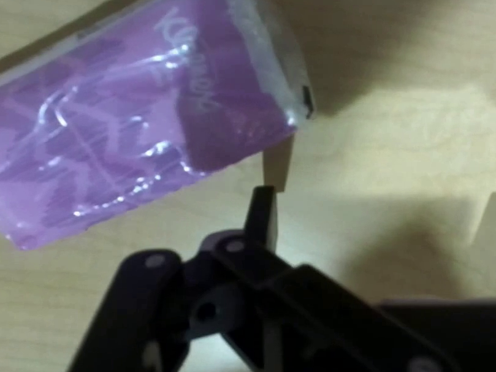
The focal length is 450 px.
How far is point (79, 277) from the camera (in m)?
0.178
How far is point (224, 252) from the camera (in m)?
0.112
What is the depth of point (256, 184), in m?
0.170
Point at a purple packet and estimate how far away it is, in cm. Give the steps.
Pixel: (123, 114)
Opposite edges: (84, 29), (167, 192)
Size in the image = sqrt((167 - 84)^2 + (192 - 29)^2) = 183 px
True size: about 5.9 cm
Distance = focal length * true size / size in the image = 450 * 5.9 / 183 = 14.5 cm
